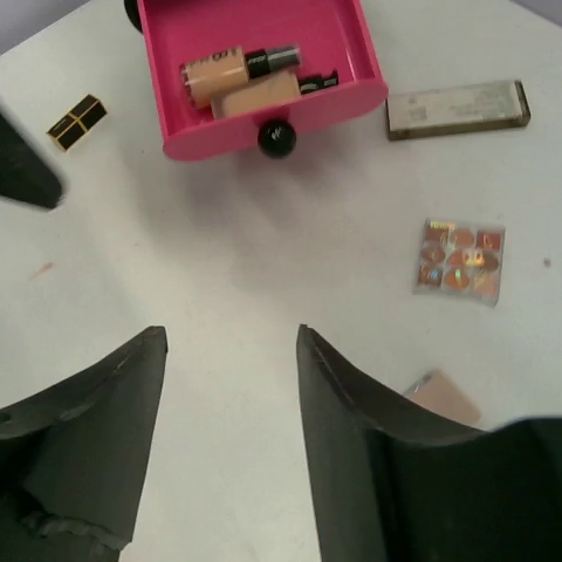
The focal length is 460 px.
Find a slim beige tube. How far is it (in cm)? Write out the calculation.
Position in the image: (256, 96)
Endpoints: (213, 111), (297, 82)
Size in pixels = sqrt((297 - 213)^2 + (111 - 82)^2) = 89 px
Physical size: about 6.8 cm
Depth = focal length * physical size / size in pixels = 460 * 6.8 / 89 = 35.1 cm
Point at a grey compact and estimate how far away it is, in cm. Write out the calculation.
Position in the image: (458, 108)
Endpoints: (387, 118), (527, 102)
Size in pixels = sqrt((527 - 387)^2 + (118 - 102)^2) = 141 px
Physical size: about 13.1 cm
Depth = focal length * physical size / size in pixels = 460 * 13.1 / 141 = 42.7 cm
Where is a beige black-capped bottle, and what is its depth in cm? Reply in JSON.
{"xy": [226, 68], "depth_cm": 35.0}
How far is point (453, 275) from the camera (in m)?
0.38
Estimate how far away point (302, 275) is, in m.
0.42
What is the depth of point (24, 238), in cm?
51.3
